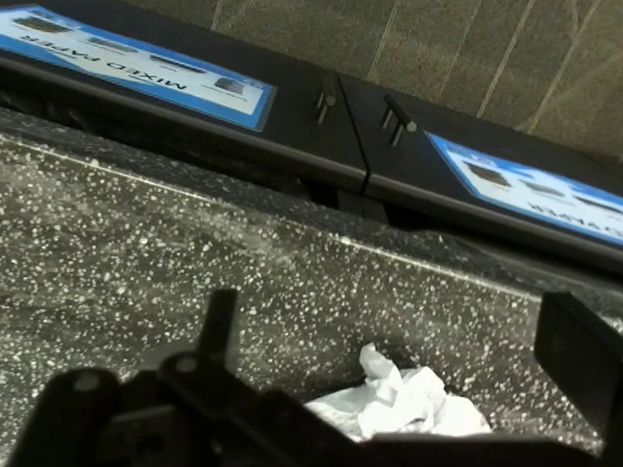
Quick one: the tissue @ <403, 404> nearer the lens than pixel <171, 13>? Yes
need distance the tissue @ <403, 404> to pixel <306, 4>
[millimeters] 885 millimeters
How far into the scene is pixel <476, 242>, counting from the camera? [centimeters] 45.2 centimeters
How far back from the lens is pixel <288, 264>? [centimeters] 27.7 centimeters
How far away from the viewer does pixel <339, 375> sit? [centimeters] 30.5 centimeters
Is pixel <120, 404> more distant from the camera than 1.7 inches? Yes
